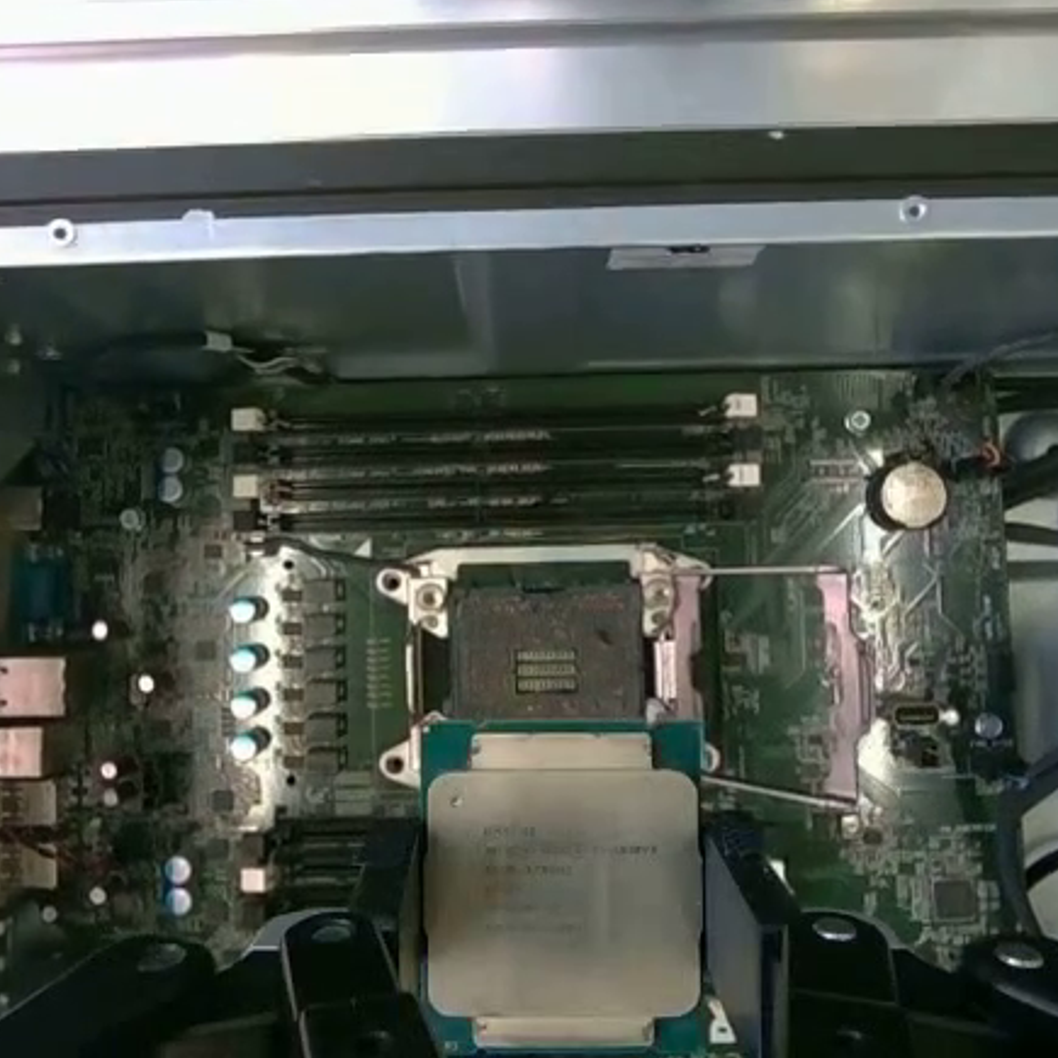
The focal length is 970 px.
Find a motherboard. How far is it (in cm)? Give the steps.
Pixel: (280, 575)
Edges: (60, 661), (1008, 668)
Span in pixels = sqrt((1008 - 60)^2 + (668 - 661)^2) = 948 px
Real span ≈ 28.1 cm
Distance from the camera = focal length * real span / span in pixels = 970 * 28.1 / 948 = 28.8 cm
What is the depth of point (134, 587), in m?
0.302
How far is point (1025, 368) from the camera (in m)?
0.310
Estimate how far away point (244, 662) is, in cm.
29.1
